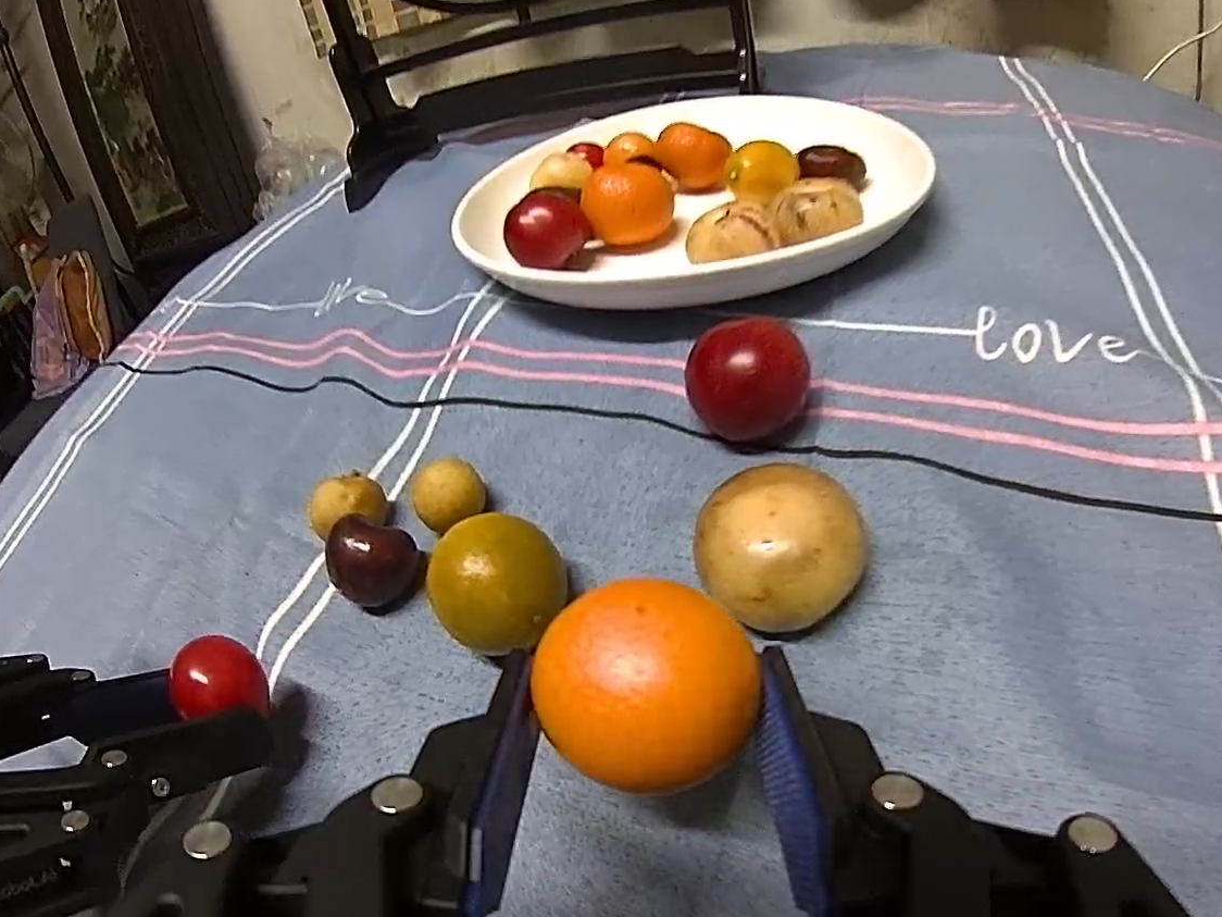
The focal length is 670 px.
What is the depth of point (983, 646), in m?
0.156
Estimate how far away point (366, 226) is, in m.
0.448
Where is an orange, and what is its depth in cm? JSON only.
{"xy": [646, 699], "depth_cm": 10.0}
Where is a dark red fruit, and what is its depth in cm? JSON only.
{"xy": [747, 379], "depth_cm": 20.3}
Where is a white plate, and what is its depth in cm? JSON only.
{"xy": [877, 219], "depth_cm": 24.4}
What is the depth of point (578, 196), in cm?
33.1
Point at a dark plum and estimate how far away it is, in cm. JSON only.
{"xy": [372, 558], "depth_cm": 19.5}
